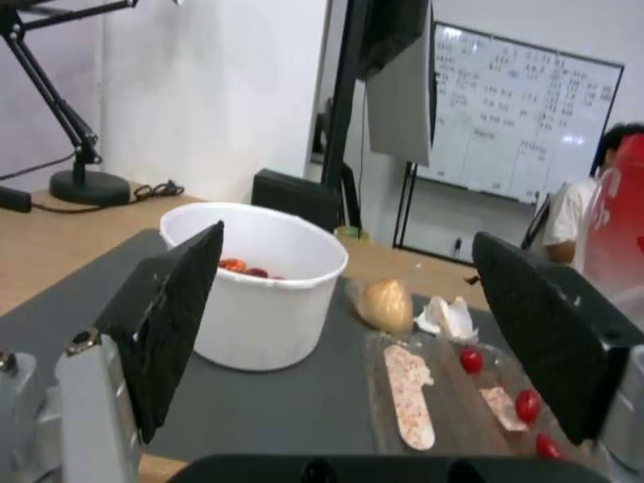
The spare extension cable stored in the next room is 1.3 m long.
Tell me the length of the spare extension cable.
The spare extension cable is 1.3 m long.
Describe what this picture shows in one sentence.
A two-fingered gripper faces a table with a round white tub, a clear plastic tray holding small red items, and a crumpled white item, with a whiteboard and a person in the background.
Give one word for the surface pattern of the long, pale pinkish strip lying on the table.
Speckled
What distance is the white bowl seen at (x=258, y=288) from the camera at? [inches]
12
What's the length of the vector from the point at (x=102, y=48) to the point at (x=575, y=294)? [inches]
41
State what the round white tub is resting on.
A dark grey mat
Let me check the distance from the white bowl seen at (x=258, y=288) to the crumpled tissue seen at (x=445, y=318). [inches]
13
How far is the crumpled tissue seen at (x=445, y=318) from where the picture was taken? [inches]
20
